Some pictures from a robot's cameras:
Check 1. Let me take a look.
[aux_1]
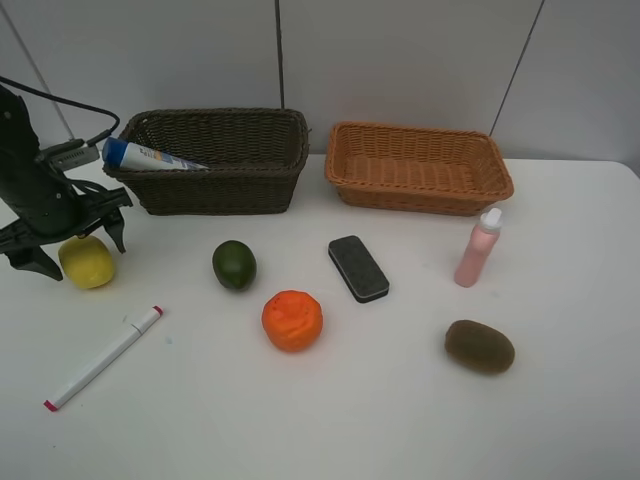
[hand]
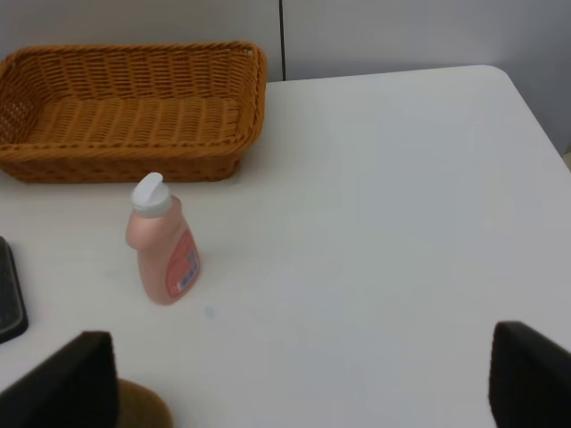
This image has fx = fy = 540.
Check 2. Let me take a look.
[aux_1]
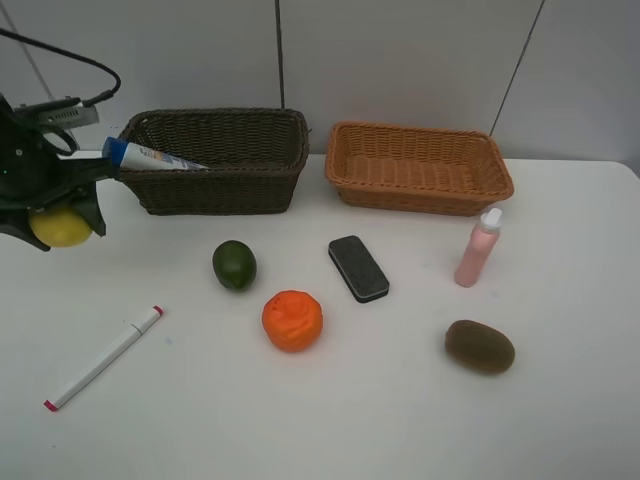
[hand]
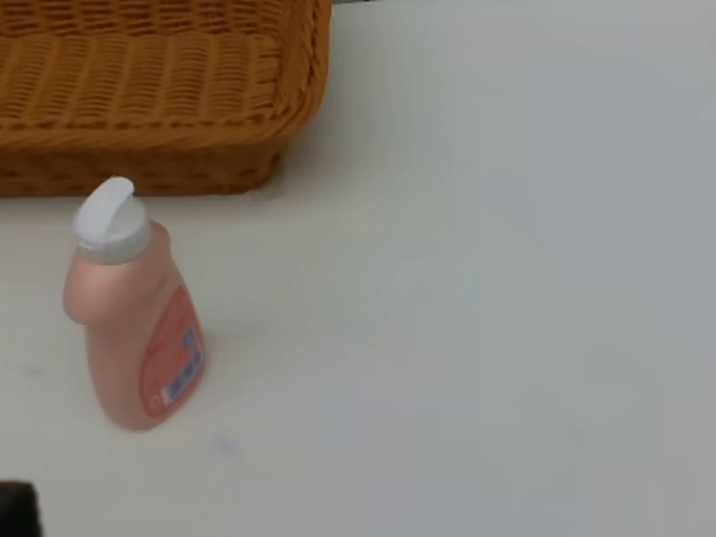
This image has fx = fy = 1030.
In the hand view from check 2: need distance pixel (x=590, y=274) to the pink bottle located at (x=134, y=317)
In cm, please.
22.5 cm
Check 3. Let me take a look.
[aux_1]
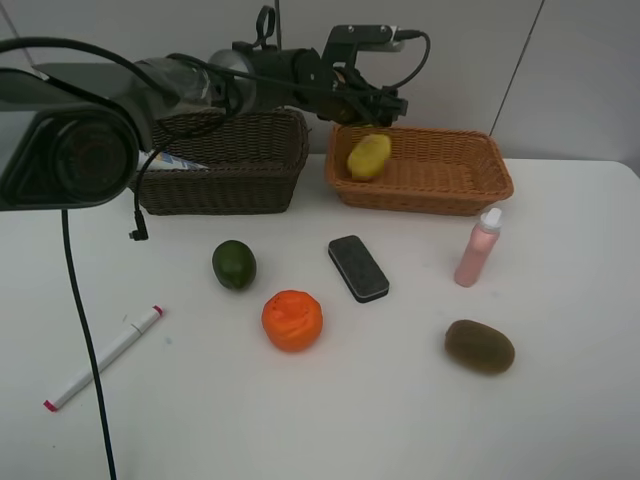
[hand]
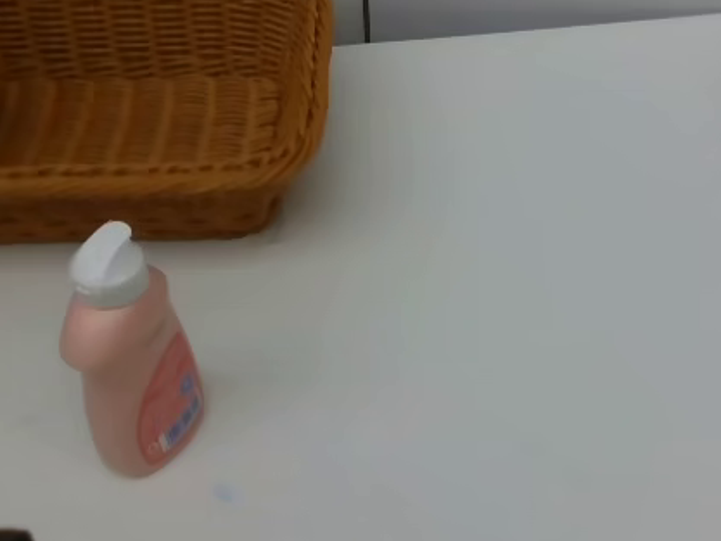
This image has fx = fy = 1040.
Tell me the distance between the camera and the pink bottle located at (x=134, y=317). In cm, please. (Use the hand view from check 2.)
41.5 cm
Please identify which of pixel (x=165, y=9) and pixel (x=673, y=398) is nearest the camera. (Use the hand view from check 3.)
pixel (x=673, y=398)
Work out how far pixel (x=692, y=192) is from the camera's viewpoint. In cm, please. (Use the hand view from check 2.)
54.4 cm
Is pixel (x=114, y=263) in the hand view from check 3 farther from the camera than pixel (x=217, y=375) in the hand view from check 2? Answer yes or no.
no
